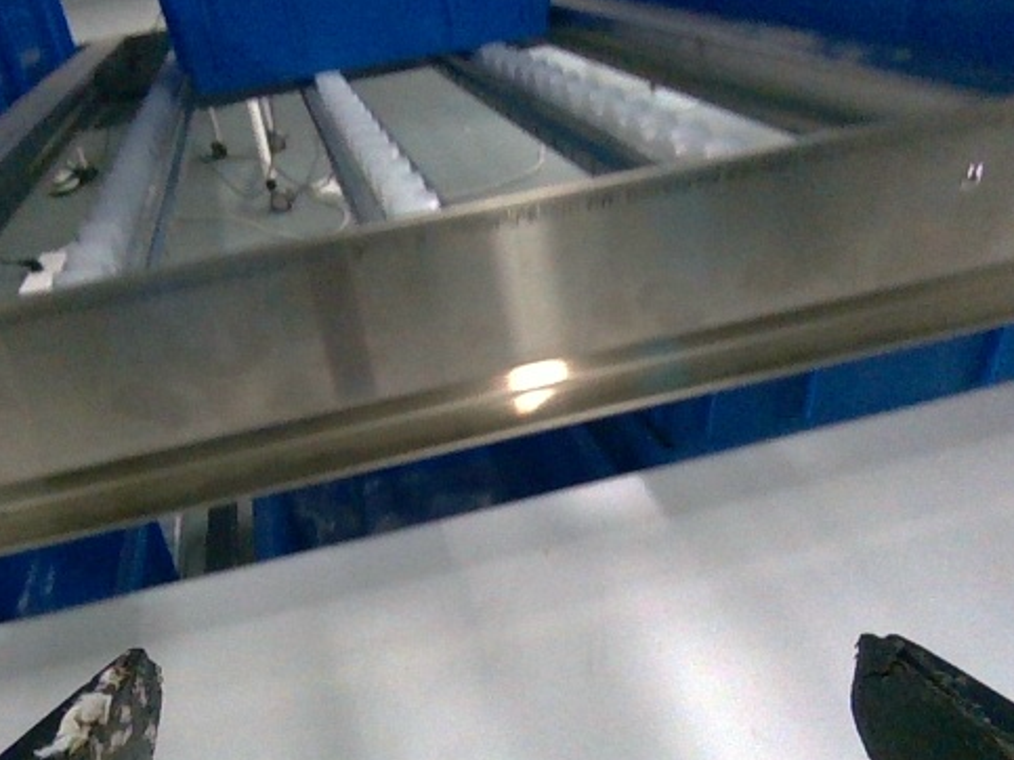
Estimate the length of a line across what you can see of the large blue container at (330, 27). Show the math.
Actual span ≈ 31.7 cm
Endpoints: (169, 27), (544, 27)
Apparent span = 544 - 169 = 375 px
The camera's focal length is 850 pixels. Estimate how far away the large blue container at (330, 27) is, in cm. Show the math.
Distance from the camera = focal length · actual span / apparent span = 850 · 31.7 / 375 = 71.9 cm
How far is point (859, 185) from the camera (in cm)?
31.4
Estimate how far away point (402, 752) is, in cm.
33.1
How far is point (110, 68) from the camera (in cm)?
84.7
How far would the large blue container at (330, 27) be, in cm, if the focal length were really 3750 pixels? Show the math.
Distance from the camera = focal length · actual span / apparent span = 3750 · 31.7 / 375 = 317.0 cm
